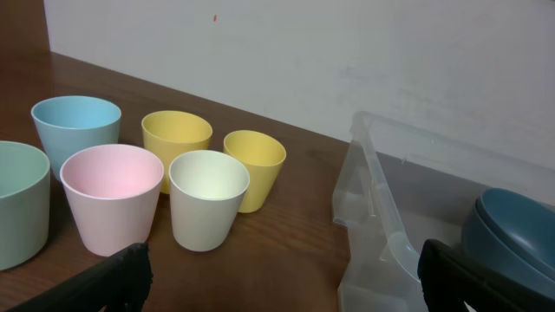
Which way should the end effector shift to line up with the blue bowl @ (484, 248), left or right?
From what I can see, right.
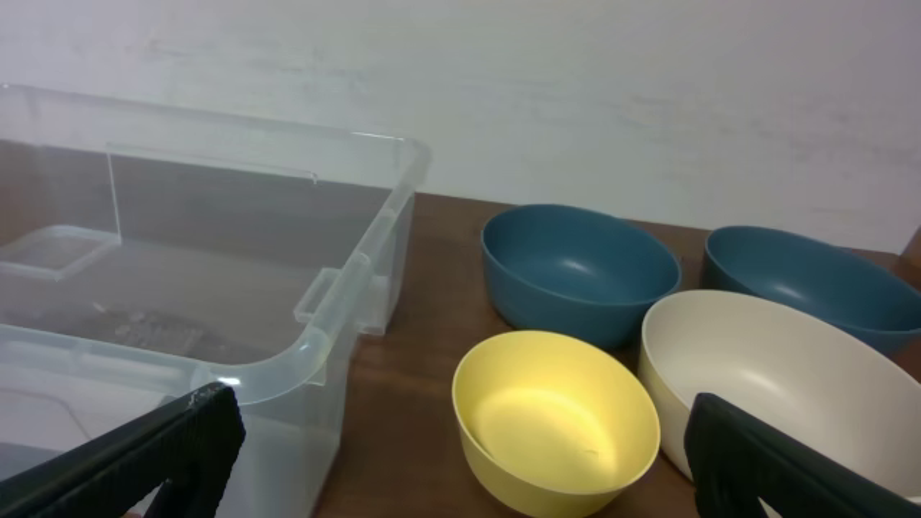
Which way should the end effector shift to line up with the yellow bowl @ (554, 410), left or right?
From what I can see, right.
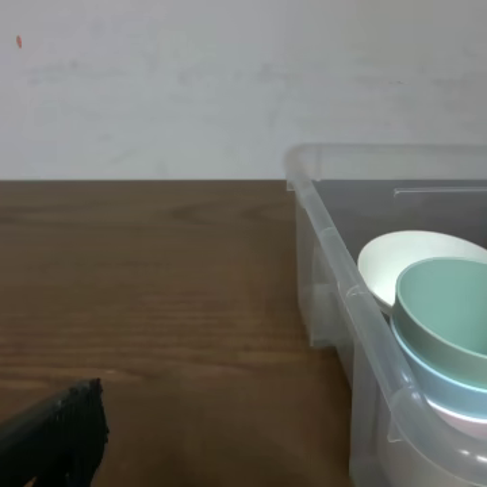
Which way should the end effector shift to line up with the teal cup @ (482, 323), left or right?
From what I can see, right.
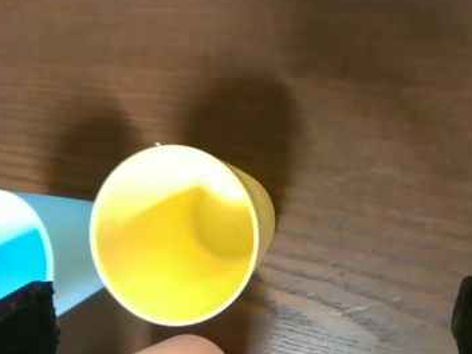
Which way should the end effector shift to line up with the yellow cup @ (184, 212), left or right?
From what I can see, left.
